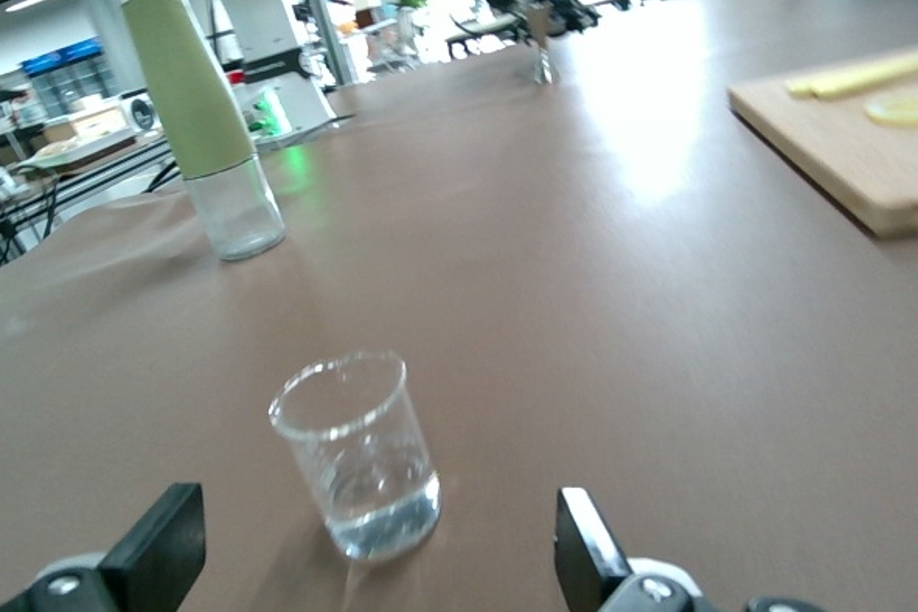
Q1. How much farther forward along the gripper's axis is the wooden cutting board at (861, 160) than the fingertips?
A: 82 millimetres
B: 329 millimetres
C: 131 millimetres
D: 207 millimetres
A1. D

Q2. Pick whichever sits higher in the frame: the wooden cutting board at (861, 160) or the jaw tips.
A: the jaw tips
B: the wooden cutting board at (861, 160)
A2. B

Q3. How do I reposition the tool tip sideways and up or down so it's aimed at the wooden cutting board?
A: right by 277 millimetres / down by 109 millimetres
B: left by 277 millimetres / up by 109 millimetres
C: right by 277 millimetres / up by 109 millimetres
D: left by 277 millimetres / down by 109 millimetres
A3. C

